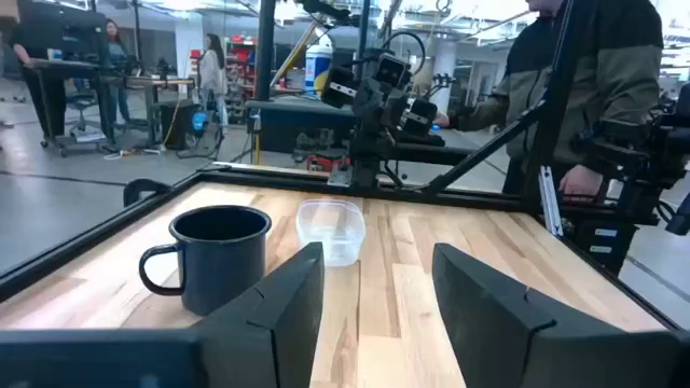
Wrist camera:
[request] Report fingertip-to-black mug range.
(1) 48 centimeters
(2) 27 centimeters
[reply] 2
